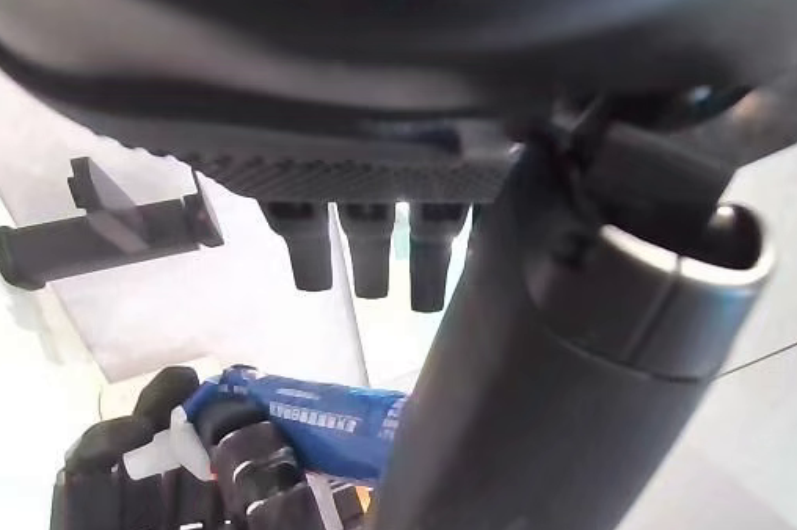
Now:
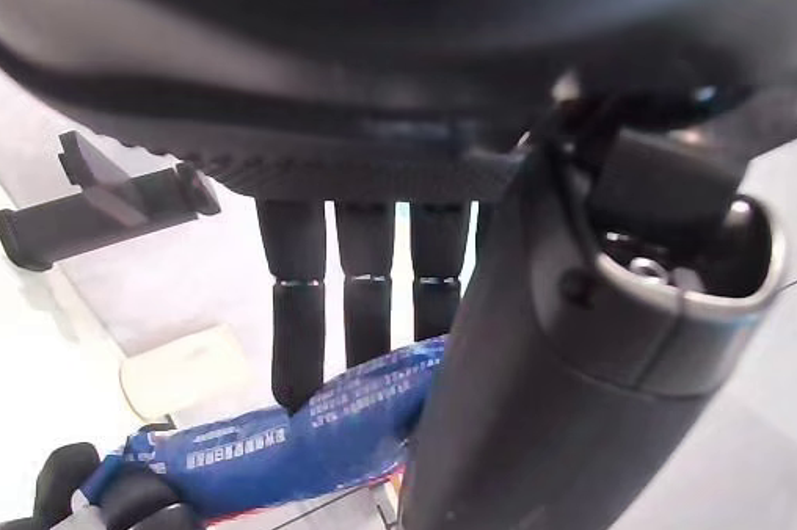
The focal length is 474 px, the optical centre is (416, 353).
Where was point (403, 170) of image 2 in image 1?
on the gripper
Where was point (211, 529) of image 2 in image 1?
out of view
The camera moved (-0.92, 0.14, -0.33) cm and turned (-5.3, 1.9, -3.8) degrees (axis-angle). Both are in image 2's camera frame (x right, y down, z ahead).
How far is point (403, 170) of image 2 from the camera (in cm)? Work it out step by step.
Match in image 1: it moves with the camera, so can't triangulate
Estimated depth ~ 6.8 cm
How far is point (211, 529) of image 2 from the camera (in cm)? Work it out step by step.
Match in image 1: out of view, so can't triangulate
Estimated depth ~ 98.1 cm
